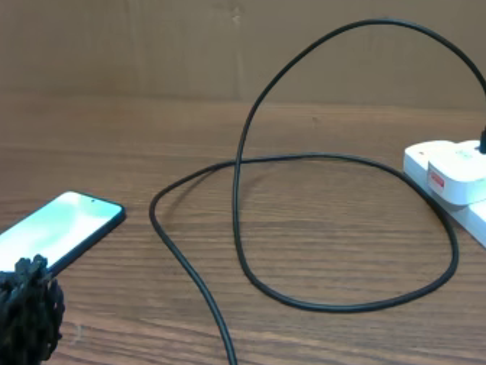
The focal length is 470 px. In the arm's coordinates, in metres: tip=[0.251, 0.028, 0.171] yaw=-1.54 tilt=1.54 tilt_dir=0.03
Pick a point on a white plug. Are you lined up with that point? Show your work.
White plug: at (470, 170)
Spot straight below the gripper: below the image
Error right in the image ≈ 0.138 m
Error up in the image ≈ 0.255 m
Image right, in the arm's axes = (cos(yaw), sin(yaw)) = (cos(-1.54), sin(-1.54)) = (0.031, -1.000)
Image up, in the arm's axes = (-sin(yaw), cos(yaw)) = (1.000, 0.031)
Move = error right × image right + error up × image up = 0.138 × (0.031, -1.000) + 0.255 × (1.000, 0.031) = (0.259, -0.130) m
New position = tip + move = (0.251, 0.028) + (0.259, -0.130) = (0.510, -0.102) m
Length of the move = √(0.259² + (-0.130)²) = 0.290 m
Lined up (within 0.02 m)? 0.290 ≥ 0.02, so no
